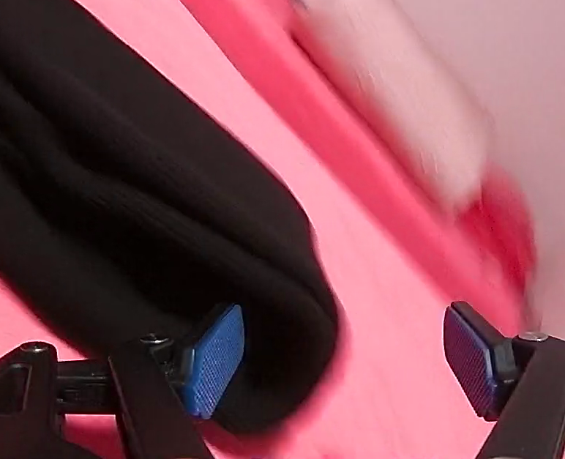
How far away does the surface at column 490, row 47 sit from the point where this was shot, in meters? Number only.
1.497
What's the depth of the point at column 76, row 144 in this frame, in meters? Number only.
0.147
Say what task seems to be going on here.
The gripper seems to be handling or about to grasp the black fabric, though the exact task isn't clear.
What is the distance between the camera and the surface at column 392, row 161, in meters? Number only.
1.053
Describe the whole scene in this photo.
A black piece of fabric lies folded on a bright pink surface, with the two jaws of a gripper reaching in from the bottom edge. At the upper right there is a blurry, pale elongated shape beside a darker pink-red strip, against a pale background. Parts of the picture are blurred, as if by motion.
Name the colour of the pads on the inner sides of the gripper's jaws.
The pads are blue.
